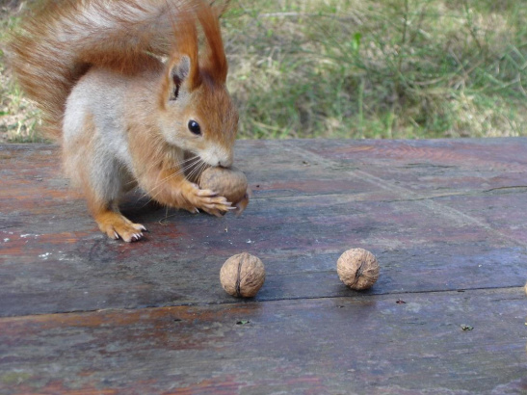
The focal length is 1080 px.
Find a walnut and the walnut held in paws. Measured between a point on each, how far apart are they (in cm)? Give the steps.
Walnut: pixel (243, 275), depth ≈ 75.5 cm
Walnut held in paws: pixel (225, 183), depth ≈ 85.8 cm
Gap across the image ≈ 7.0 cm
Depth gap = 85.8 - 75.5 = 10.3 cm
Straight-line distance = sqrt(gap across the image^2 + depth gap^2) = sqrt(7.0^2 + 10.3^2) = 12.5 cm
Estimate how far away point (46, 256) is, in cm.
81.7
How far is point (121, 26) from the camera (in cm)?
86.6
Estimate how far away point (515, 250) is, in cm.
86.1
